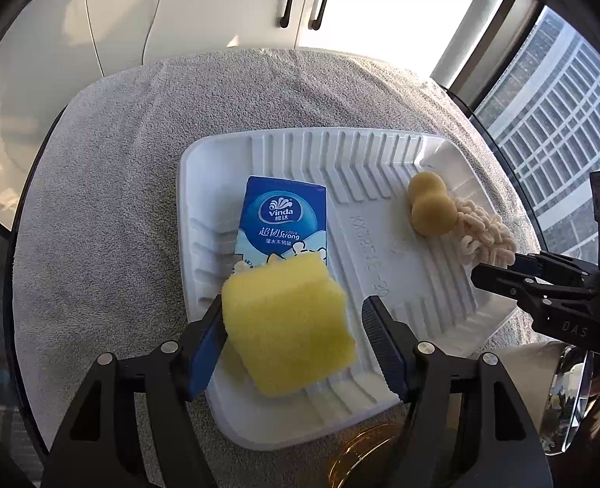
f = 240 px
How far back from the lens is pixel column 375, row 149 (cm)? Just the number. 19.3
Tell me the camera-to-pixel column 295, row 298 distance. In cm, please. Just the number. 9.8
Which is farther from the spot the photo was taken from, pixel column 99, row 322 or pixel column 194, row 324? pixel column 99, row 322
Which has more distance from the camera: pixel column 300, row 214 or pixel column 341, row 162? pixel column 341, row 162
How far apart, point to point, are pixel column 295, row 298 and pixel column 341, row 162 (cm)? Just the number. 13.8
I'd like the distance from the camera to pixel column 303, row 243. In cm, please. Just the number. 13.2
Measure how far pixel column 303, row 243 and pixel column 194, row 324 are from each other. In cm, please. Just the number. 7.2
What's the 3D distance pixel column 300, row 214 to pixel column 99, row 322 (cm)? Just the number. 15.6
